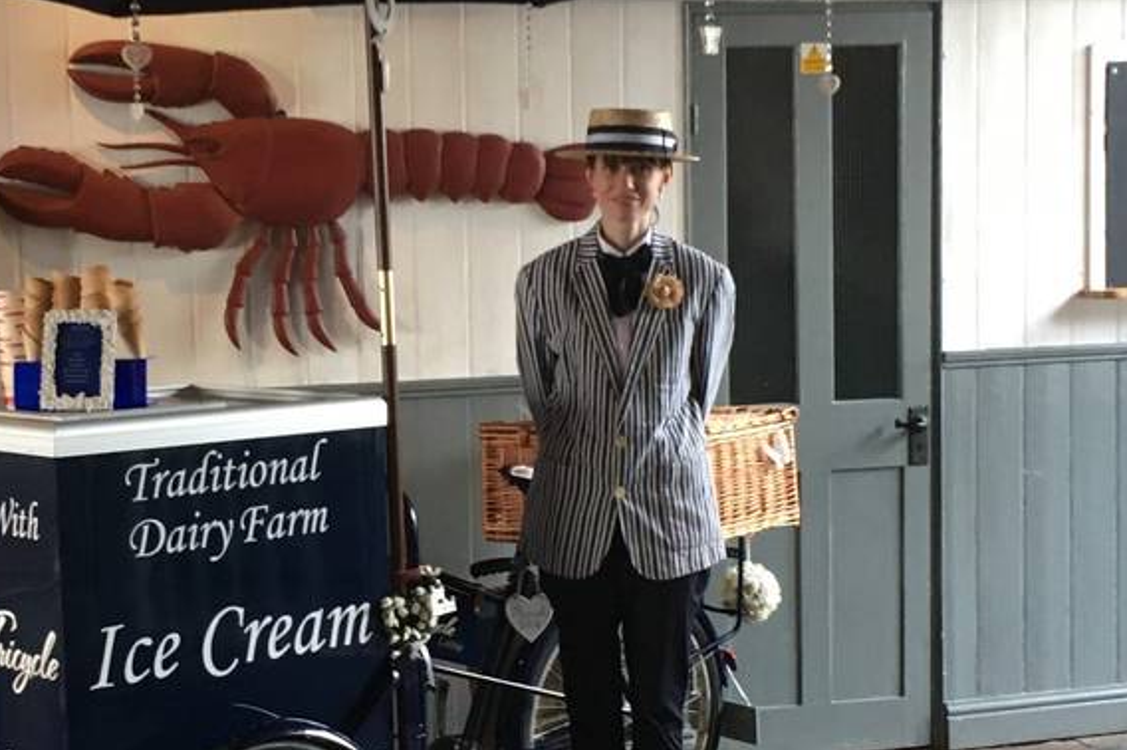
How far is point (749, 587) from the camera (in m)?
4.27
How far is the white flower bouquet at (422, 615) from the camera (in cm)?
340.4
